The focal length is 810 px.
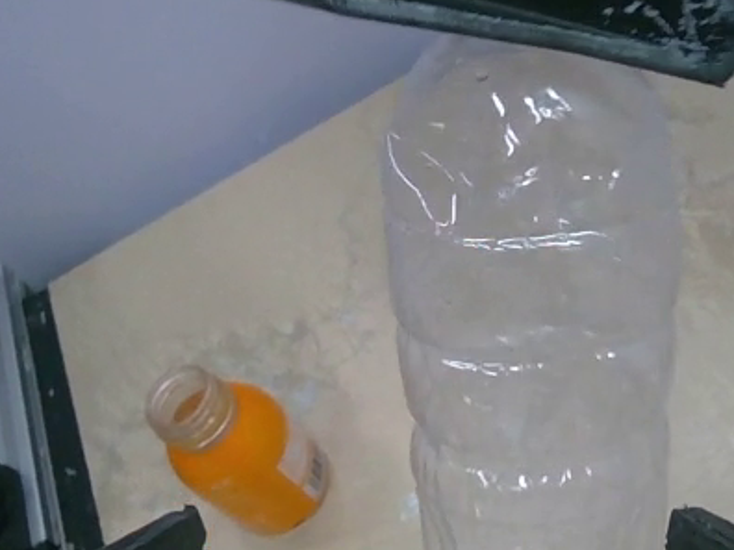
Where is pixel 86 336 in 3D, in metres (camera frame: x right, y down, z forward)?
(-0.208, 0.047, 0.623)

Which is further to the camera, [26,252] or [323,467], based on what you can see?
[26,252]

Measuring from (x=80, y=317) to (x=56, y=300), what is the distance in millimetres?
37

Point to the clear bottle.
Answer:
[534,436]

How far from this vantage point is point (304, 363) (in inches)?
20.89

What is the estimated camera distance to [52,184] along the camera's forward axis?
65.4 centimetres

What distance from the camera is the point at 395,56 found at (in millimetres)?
687

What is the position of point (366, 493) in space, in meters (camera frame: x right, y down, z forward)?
(0.000, 0.126, 0.458)

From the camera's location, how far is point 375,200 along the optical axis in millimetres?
595

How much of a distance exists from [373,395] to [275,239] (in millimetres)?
168

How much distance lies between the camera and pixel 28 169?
2.098 feet

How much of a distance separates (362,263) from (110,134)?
23.0 cm

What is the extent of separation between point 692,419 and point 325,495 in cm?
21.2

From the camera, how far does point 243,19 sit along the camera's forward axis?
62.5cm

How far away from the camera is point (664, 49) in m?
0.135

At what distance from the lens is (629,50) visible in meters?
0.136

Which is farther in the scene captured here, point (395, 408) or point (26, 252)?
point (26, 252)
